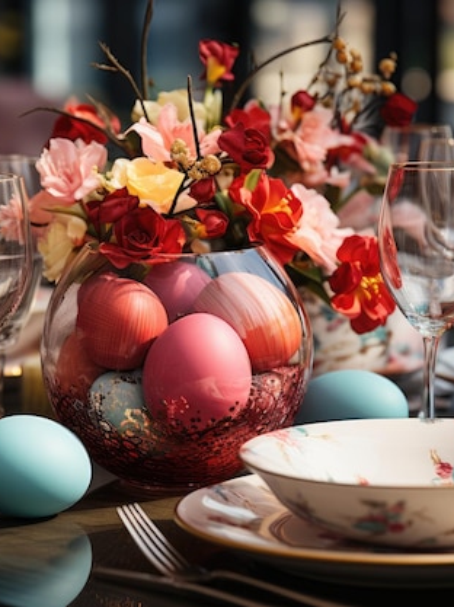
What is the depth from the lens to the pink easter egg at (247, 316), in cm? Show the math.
Edge pixels: (216, 278), (295, 358)
Physical size across the view ≈ 8.1 cm
Size in the image = √((295 - 216)² + (358 - 278)²) = 112 px
Focal length ≈ 1330 px
Depth = focal length × physical size / size in the image = 1330 × 8.1 / 112 = 96.2 cm
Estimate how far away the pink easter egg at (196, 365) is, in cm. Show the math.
Edge pixels: (197, 312), (196, 431)
Physical size across the view ≈ 8.2 cm
Size in the image = √((197 - 196)² + (431 - 312)²) = 119 px
Depth = focal length × physical size / size in the image = 1330 × 8.2 / 119 = 91.6 cm
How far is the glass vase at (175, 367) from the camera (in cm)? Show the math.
Edge pixels: (42, 367), (312, 367)
Physical size across the view ≈ 19.4 cm
Size in the image = 312 - 42 = 270 px
Depth = focal length × physical size / size in the image = 1330 × 19.4 / 270 = 95.6 cm
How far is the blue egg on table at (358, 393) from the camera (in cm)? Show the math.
Edge pixels: (296, 413), (408, 407)
Physical size across the view ≈ 9.1 cm
Size in the image = √((408 - 296)² + (413 - 407)²) = 112 px
Depth = focal length × physical size / size in the image = 1330 × 9.1 / 112 = 108.1 cm
